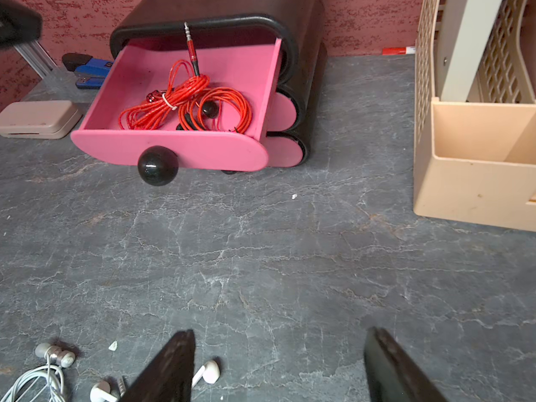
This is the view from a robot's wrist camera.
### If I'm looking through this camera, how far away is the black knob at (157, 167)? [cm] Number only.
22.1

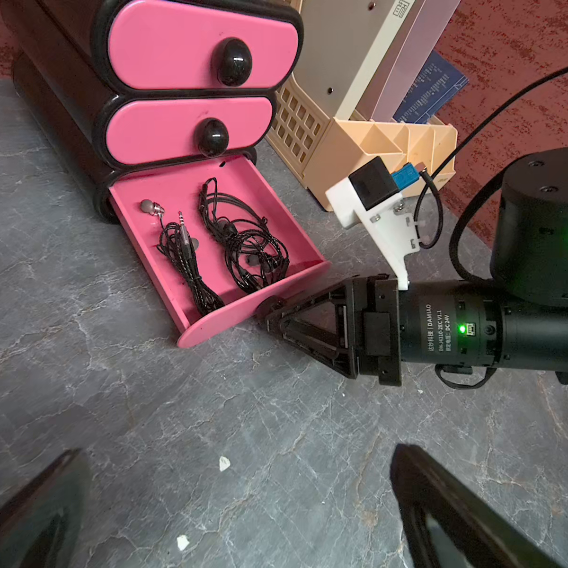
### If I'm looking through this camera, how far away is the black knob at (234, 56)? [cm] Number only.
23.2

